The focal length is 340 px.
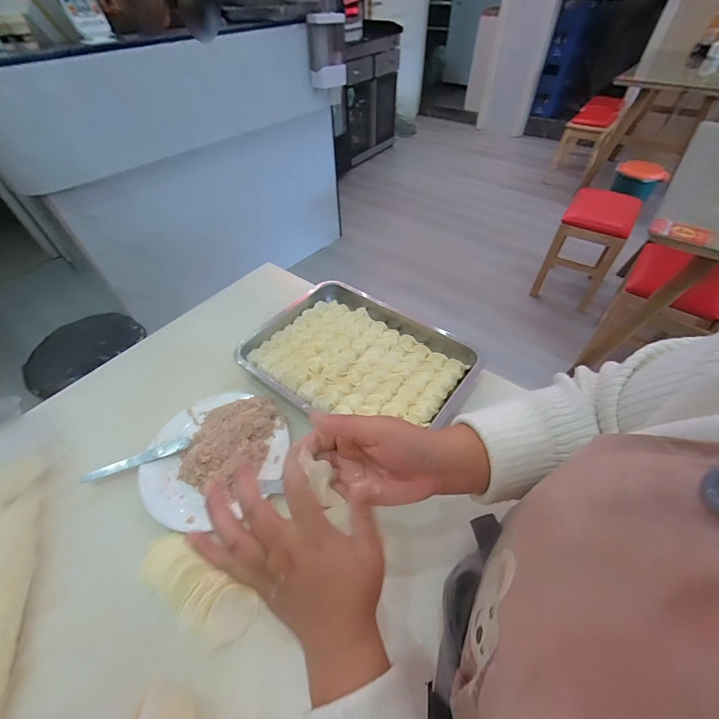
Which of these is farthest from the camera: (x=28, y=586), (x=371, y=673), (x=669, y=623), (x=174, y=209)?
(x=174, y=209)

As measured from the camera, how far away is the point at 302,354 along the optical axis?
2.150 ft

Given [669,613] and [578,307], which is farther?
[578,307]

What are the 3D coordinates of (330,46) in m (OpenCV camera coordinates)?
(-0.135, -1.460, 1.588)

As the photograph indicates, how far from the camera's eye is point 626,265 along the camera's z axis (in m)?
2.182

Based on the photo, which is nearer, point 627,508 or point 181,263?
point 627,508

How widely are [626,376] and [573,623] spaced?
0.202m

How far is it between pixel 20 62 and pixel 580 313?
2.467 m

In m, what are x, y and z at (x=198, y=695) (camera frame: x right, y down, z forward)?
(-0.177, 0.368, 0.372)

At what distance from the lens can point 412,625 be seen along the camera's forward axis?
0.404 m

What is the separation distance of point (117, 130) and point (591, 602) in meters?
1.750

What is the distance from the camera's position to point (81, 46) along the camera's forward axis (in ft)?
3.421

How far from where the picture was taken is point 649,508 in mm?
182

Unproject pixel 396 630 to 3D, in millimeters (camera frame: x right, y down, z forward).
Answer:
(43, 317, 398)

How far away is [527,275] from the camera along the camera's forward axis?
2.002 m

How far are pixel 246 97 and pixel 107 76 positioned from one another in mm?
483

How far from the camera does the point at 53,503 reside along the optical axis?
49.7 cm

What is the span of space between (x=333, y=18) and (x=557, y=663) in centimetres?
209.3

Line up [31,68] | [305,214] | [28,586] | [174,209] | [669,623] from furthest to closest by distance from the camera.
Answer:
[305,214] > [174,209] > [31,68] > [28,586] > [669,623]

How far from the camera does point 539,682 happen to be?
0.169m

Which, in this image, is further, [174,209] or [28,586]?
[174,209]

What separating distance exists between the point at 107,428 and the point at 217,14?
5.233 feet

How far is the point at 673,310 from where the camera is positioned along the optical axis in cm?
115.3
